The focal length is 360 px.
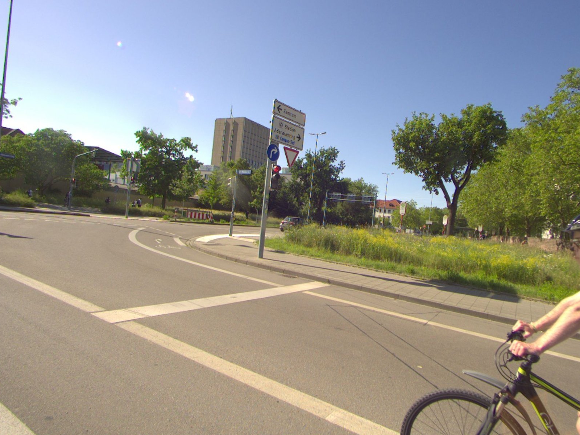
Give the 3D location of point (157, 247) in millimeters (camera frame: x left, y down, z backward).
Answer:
(4843, 1055, -13415)

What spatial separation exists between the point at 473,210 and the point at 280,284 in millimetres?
49428

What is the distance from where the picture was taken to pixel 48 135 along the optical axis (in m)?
41.4

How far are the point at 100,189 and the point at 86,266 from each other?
49.2 m

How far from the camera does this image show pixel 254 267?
1132 cm

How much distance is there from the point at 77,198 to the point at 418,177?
134 feet

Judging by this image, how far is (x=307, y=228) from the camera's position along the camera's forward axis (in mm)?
16592

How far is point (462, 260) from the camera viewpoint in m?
12.2

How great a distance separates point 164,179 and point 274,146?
42.4 m

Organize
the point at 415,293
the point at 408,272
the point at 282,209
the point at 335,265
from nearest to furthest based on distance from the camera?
the point at 415,293
the point at 408,272
the point at 335,265
the point at 282,209

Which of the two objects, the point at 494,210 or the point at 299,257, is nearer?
the point at 299,257

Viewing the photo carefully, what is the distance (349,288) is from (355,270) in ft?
8.46

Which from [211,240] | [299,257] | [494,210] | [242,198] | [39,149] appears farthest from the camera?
[242,198]

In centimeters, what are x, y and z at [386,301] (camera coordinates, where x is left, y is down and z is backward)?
(-226, 189, -820)

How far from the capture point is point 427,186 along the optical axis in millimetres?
24926

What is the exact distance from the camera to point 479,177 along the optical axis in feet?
157

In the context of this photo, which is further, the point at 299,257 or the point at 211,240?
the point at 211,240

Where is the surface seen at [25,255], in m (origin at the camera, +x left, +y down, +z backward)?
(6.09, 0.85, -8.60)

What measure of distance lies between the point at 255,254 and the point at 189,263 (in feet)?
10.5

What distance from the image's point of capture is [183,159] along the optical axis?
57.1 meters

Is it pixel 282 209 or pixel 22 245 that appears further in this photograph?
pixel 282 209

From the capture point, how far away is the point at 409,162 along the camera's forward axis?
25969mm

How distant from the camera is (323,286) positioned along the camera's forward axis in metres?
9.21
